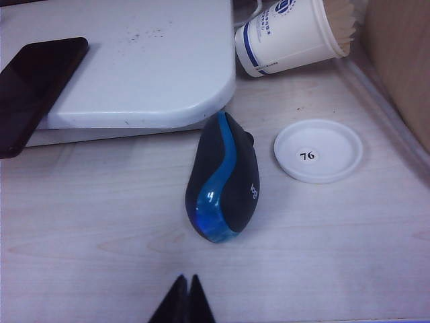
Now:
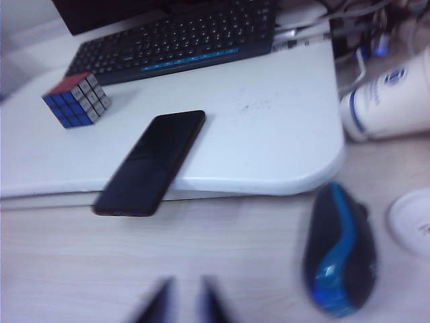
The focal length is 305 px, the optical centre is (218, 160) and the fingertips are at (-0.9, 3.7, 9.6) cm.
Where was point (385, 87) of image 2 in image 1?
[275, 15]
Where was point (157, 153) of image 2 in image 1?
[26, 86]
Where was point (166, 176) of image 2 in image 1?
[35, 111]
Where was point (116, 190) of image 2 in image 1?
out of view
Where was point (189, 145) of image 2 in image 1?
[66, 77]
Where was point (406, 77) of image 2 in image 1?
[295, 3]
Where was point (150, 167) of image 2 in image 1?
[17, 103]
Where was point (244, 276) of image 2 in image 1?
[132, 216]
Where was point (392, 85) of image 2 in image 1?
[282, 12]
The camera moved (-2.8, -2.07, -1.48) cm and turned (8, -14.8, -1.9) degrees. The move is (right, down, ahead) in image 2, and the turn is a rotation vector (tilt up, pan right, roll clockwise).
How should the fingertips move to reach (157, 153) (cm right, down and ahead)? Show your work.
Same point in image 1: (26, 86)
Lens distortion: small
Corrected for the turn = (26, 86) rotated by (-8, 14.8, 1.9) degrees = (127, 131)
Disparity in x = 127 - 157 = -30 px
Pixels from centre = 127 - 218 = -91 px
Depth = (focal length · move right - pixels from centre · move ahead) / disparity = (305 · (-2.8) - (-91) · (-1.48)) / (-30) = (-854 - 134.68) / (-30) = -988.68 / (-30) = 33.0 cm
Right of the camera = (x - centre x) · depth / focal length = (157 - 218) · 33.0 / 305 = -6.6 cm
Down from the camera = (y - centre y) · depth / focal length = (153 - 160) · 33.0 / 305 = -0.8 cm
From the fingertips = (right, down, depth) - fingertips = (-6.6, -0.8, 33.0) - (-0.9, 3.7, 9.6) = (-5.7, -4.5, 23.4) cm
Between the fingers? no
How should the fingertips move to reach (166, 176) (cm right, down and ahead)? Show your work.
Same point in image 1: (35, 111)
Lens distortion: small
Corrected for the turn = (35, 111) rotated by (-8, 14.8, 1.9) degrees = (132, 153)
Disparity in x = 132 - 166 = -34 px
Pixels from centre = 132 - 218 = -86 px
Depth = (focal length · move right - pixels from centre · move ahead) / disparity = (305 · (-2.8) - (-86) · (-1.48)) / (-34) = (-854 - 127.28) / (-34) = -981.28 / (-34) = 28.9 cm
Right of the camera = (x - centre x) · depth / focal length = (166 - 218) · 28.9 / 305 = -4.9 cm
Down from the camera = (y - centre y) · depth / focal length = (176 - 160) · 28.9 / 305 = 1.5 cm
From the fingertips = (right, down, depth) - fingertips = (-4.9, 1.5, 28.9) - (-0.9, 3.7, 9.6) = (-4.0, -2.2, 19.3) cm
Between the fingers? no
